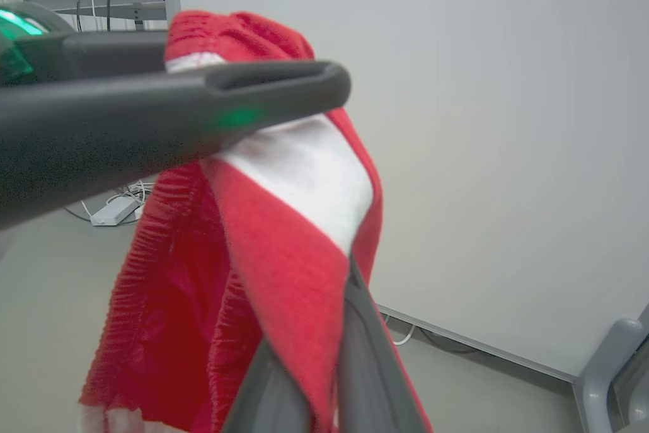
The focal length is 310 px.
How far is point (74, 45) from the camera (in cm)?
8.0
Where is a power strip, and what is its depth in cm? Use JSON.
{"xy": [115, 212], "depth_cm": 114.9}
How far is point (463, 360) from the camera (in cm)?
69.8
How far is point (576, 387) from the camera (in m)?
0.575
